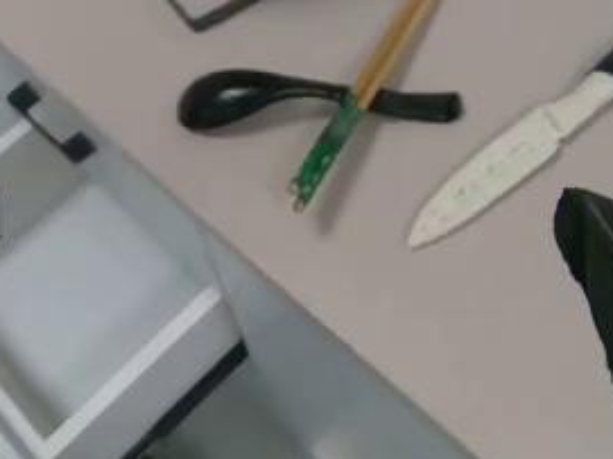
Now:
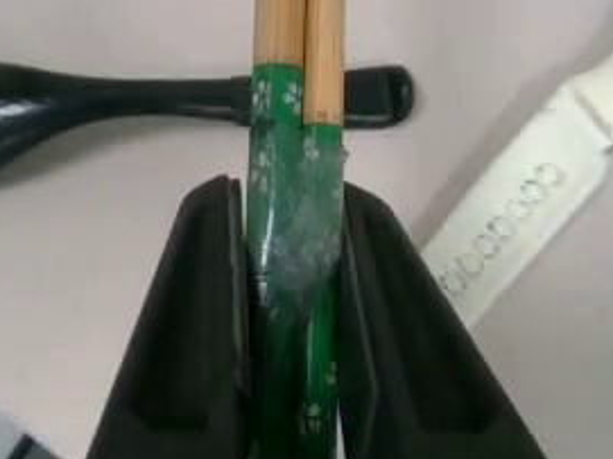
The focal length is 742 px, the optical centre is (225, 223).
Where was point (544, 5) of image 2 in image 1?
[541, 80]
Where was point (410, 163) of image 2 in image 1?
[455, 140]
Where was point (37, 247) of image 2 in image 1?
[249, 159]
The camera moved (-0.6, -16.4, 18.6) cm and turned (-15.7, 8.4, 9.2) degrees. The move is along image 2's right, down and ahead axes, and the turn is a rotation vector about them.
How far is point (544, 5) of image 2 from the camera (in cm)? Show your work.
Match in image 1: (541, 80)
Lens distortion: small
With the camera's turn undone = (541, 80) rotated by (15.7, -8.4, -9.2) degrees = (400, -179)
Disparity in y = -179 - 5 = -184 px
Pixels from centre = -179 - 223 = -402 px
Depth = (focal length × move down - pixels from centre × move ahead) / disparity = (742 × (-16.4) - (-402) × 18.6) / (-184) = (-12168.8 - (-7477.2)) / (-184) = -4691.6 / (-184) = 25.5 cm
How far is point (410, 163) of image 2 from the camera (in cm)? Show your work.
Match in image 1: (455, 140)
Lens distortion: small
With the camera's turn undone = (455, 140) rotated by (15.7, -8.4, -9.2) degrees = (319, -101)
Disparity in y = -101 - 163 = -264 px
Pixels from centre = -101 - 223 = -324 px
Depth = (focal length × move down - pixels from centre × move ahead) / disparity = (742 × (-16.4) - (-324) × 18.6) / (-264) = (-12168.8 - (-6026.4)) / (-264) = -6142.4 / (-264) = 23.3 cm
